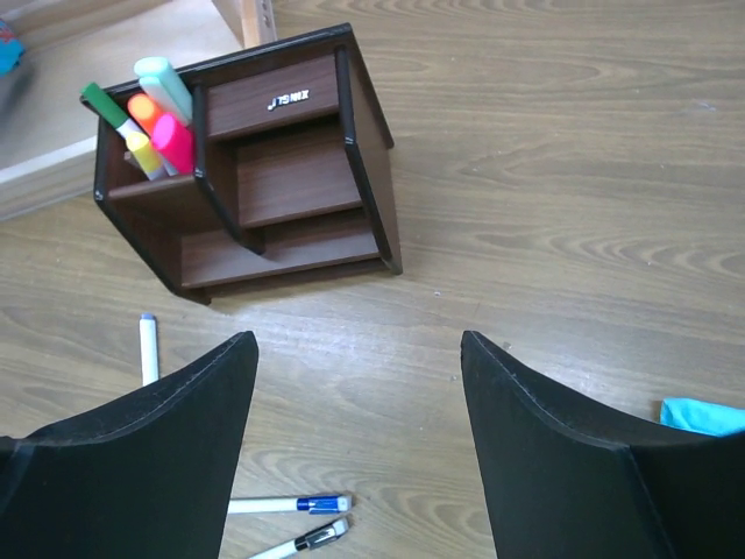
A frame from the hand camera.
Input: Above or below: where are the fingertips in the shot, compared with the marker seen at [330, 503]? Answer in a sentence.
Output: The fingertips appear above the marker seen at [330, 503] in the shot.
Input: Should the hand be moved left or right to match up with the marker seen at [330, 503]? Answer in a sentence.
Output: With respect to the fingers, the marker seen at [330, 503] is located on the left.
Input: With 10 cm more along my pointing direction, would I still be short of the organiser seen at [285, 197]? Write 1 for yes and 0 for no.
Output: 1
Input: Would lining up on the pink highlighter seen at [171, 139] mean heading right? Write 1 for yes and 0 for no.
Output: 0
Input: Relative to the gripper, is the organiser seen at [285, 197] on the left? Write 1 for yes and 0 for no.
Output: 1
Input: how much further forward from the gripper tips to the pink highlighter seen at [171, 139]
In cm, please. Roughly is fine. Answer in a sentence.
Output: Along the gripper's pointing direction, the pink highlighter seen at [171, 139] lies ahead of the fingertips by 17 cm.
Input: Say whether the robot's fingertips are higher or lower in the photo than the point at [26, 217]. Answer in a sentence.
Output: In the photo, the robot's fingertips appear lower than the point at [26, 217].
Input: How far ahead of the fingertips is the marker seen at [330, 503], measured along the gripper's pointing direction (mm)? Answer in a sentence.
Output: Moving straight along its axis, the tool tip reaches the level of the marker seen at [330, 503] after 9 mm.
